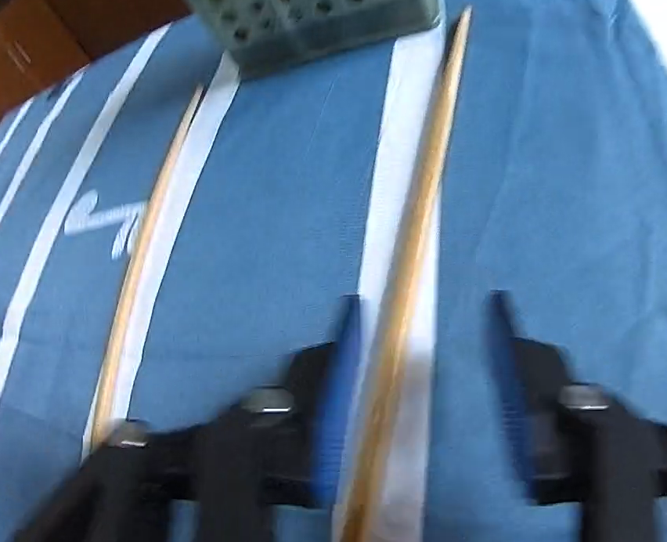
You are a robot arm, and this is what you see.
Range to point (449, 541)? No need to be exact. 12cm.
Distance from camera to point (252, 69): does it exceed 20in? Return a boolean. False
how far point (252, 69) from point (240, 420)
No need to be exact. 24cm.
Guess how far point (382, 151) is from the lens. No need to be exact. 20cm.
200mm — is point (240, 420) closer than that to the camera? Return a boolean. True
